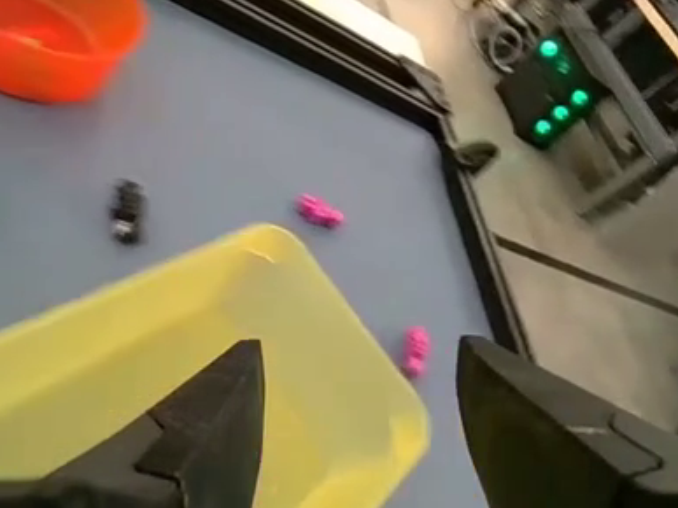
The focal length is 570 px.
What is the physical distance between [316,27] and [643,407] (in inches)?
98.10

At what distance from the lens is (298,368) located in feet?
0.981

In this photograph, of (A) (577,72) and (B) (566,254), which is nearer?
(B) (566,254)

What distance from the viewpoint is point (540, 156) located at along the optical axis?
11.159 ft

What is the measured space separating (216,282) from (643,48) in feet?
12.271

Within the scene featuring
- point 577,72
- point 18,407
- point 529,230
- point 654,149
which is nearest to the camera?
point 18,407

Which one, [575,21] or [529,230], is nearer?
[529,230]

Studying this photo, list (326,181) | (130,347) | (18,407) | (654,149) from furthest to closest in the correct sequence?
(654,149) → (326,181) → (130,347) → (18,407)

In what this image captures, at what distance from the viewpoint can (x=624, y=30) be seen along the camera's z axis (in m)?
3.387

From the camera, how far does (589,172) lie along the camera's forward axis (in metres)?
3.721

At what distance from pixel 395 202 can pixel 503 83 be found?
340.9cm

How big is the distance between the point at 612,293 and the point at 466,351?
315.0 centimetres

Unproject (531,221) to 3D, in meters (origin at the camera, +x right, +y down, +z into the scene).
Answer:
(0.923, -0.153, 2.820)

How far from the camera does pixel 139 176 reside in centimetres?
32.7

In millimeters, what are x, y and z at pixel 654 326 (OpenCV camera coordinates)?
(1633, 381, 3042)

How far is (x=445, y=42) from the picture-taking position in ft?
11.445

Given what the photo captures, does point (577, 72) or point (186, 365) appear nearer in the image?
point (186, 365)

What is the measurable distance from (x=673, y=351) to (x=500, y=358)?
342.3cm

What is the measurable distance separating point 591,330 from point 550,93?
1.477 m

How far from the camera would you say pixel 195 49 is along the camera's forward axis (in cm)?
43.1

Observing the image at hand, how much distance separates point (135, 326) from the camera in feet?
0.824

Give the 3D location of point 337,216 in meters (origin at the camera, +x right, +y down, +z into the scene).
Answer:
(-0.002, -0.026, 0.405)

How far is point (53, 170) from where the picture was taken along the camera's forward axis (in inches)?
11.52
